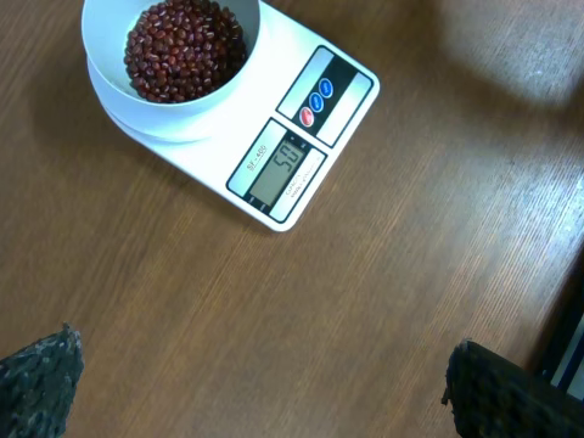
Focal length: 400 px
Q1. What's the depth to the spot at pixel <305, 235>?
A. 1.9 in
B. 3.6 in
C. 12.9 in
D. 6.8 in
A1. C

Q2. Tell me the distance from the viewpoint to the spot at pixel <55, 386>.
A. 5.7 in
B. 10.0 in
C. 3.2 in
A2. C

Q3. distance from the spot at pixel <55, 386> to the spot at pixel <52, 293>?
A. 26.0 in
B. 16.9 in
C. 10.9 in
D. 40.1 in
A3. C

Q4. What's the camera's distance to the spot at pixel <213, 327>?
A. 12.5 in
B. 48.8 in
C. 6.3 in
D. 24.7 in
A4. A

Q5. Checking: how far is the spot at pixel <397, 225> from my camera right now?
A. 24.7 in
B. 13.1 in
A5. B

